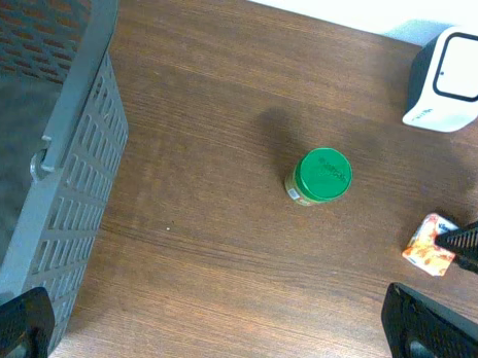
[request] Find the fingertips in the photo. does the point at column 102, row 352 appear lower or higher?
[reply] The point at column 102, row 352 is lower in the photo.
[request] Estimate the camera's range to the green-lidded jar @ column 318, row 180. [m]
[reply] The camera is 0.420 meters from the green-lidded jar @ column 318, row 180.
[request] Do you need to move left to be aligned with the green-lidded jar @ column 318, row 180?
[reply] no
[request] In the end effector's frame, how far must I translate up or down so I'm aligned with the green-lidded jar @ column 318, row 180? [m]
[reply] The gripper's vertical error to the green-lidded jar @ column 318, row 180, expressed in its own frame, is 0.106 meters down.
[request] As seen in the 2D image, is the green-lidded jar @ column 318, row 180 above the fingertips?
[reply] Yes.
